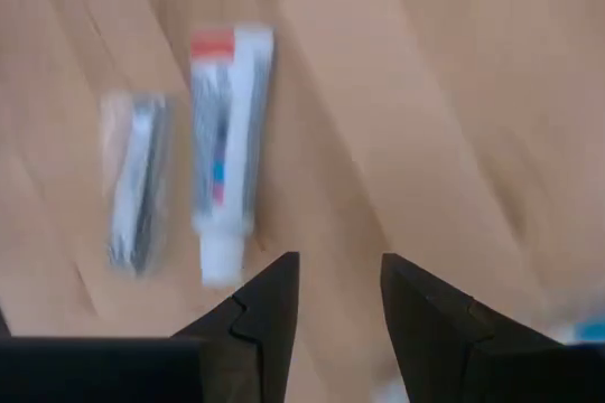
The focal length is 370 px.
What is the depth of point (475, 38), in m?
0.133
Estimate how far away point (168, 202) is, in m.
0.165
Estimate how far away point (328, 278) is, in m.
0.151
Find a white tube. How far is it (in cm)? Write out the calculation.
Pixel: (232, 50)
Opposite edges: (232, 28), (232, 284)
Span in pixels = 284 - 28 = 256 px
Actual span ≈ 10.4 cm
Depth = focal length × actual span / span in pixels = 370 × 10.4 / 256 = 15.0 cm
